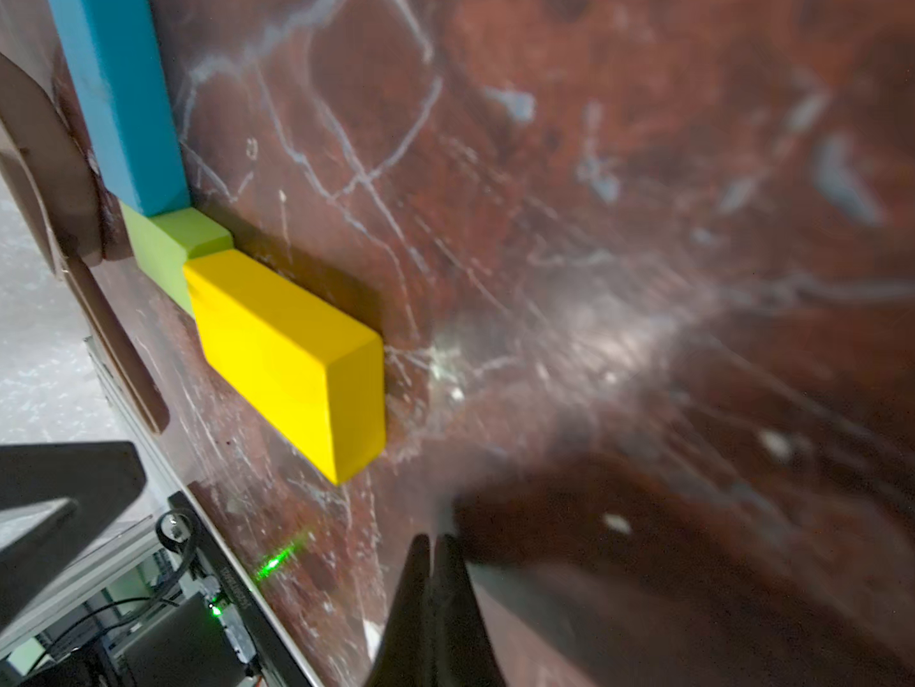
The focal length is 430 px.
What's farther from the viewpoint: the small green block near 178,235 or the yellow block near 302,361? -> small green block
